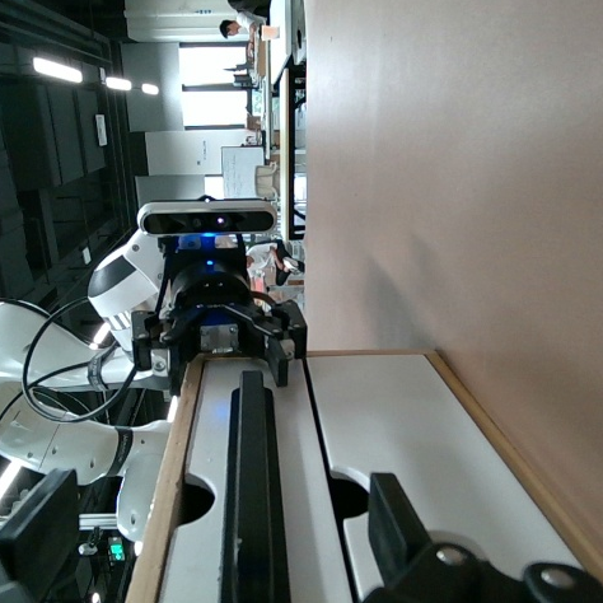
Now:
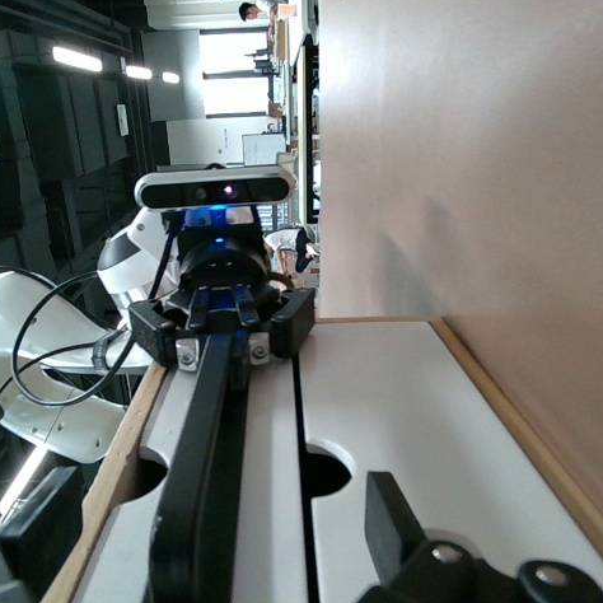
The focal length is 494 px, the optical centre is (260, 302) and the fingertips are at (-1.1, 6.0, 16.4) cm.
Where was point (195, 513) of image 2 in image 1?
[267, 535]
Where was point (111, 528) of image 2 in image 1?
[174, 547]
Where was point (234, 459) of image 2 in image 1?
[274, 486]
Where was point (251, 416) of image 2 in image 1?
[280, 446]
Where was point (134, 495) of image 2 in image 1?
[184, 517]
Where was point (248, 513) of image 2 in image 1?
[294, 533]
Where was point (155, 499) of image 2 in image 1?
[212, 522]
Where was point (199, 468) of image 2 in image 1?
[263, 497]
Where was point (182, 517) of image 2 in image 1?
[258, 538]
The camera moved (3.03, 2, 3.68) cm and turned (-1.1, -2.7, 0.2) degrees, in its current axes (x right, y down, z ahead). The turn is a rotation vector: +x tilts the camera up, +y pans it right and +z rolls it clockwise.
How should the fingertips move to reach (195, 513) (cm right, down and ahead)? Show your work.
Same point in image 1: (267, 535)
Lens distortion: small
With the camera's turn undone = (267, 535) rotated by (1.1, 2.7, -0.2) degrees = (291, 524)
Disparity in x = 291 - 195 = 96 px
Pixels from centre = 291 - 260 = 31 px
Depth = (focal length · move right - pixels from centre · move ahead) / disparity = (494 · 3.03 - 31 · 3.68) / 96 = (1496.82 - 114.08) / 96 = 1382.74 / 96 = 14.4 cm
Right of the camera = (x - centre x) · depth / focal length = (195 - 260) · 14.4 / 494 = -1.9 cm
Down from the camera = (y - centre y) · depth / focal length = (513 - 302) · 14.4 / 494 = 6.2 cm
Offset = (right, down, depth) - fingertips = (-1.9, 6.2, 14.4) - (-1.1, 6.0, 16.4) = (-0.8, 0.2, -2.0) cm
Is that point where the fingertips would close? yes
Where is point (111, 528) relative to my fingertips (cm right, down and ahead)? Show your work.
Same point in image 1: (174, 547)
Lens distortion: small
With the camera's turn undone = (174, 547) rotated by (1.1, 2.7, -0.2) degrees = (199, 534)
Disparity in x = 199 - 111 = 88 px
Pixels from centre = 199 - 260 = -61 px
Depth = (focal length · move right - pixels from centre · move ahead) / disparity = (494 · 3.03 - (-61) · 3.68) / 88 = (1496.82 - (-224.48)) / 88 = 1721.3 / 88 = 19.6 cm
Right of the camera = (x - centre x) · depth / focal length = (111 - 260) · 19.6 / 494 = -5.9 cm
Down from the camera = (y - centre y) · depth / focal length = (528 - 302) · 19.6 / 494 = 9.0 cm
Offset = (right, down, depth) - fingertips = (-5.9, 9.0, 19.6) - (-1.1, 6.0, 16.4) = (-4.8, 3.0, 3.2) cm
Is that point where the fingertips would close? no
